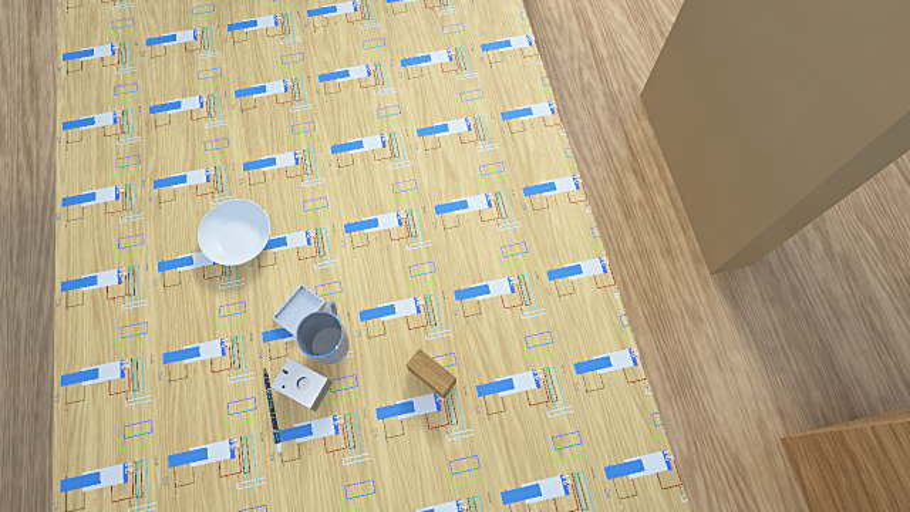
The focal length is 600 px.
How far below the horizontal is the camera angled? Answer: 70°.
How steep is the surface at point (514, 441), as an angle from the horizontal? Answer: 0°.
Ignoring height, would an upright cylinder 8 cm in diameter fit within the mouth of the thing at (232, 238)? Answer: Yes.
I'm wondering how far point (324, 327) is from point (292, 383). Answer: 12 cm.
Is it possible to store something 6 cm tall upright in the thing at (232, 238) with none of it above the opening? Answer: No.
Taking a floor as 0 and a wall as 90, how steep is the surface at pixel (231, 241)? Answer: 0°.
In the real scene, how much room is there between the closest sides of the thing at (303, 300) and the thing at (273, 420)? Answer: 7 cm.
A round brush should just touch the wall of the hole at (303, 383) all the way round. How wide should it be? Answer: 2 cm.
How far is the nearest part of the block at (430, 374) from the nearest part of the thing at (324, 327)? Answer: 11 cm.
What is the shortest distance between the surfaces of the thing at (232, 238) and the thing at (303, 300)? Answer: 10 cm.
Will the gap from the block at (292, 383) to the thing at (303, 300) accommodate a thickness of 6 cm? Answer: No.
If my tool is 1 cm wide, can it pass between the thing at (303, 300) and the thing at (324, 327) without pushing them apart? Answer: Yes.
